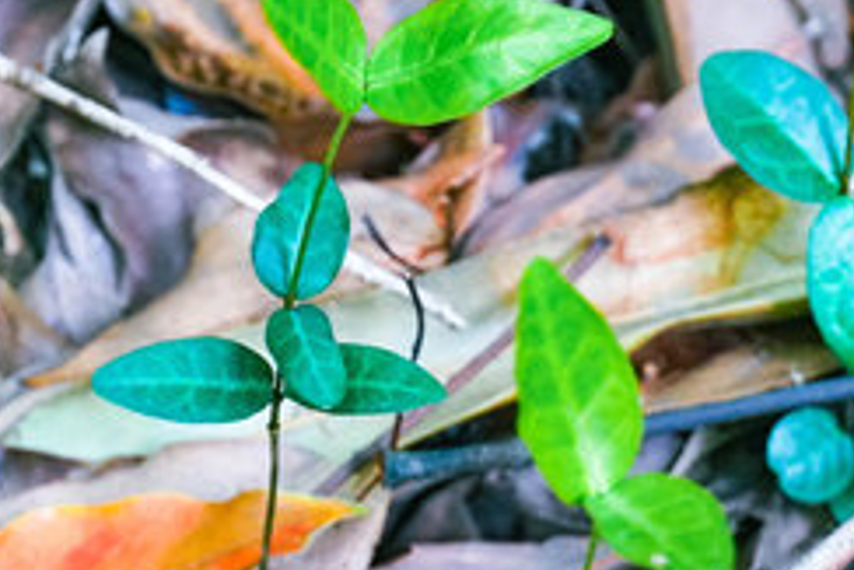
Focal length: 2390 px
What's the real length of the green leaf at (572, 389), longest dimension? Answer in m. 0.033 m
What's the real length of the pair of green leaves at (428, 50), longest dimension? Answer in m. 0.044 m
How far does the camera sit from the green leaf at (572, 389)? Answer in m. 0.333 m
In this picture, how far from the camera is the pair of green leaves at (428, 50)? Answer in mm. 334 mm
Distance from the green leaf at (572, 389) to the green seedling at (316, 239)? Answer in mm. 51 mm
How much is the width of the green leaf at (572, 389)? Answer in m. 0.016 m
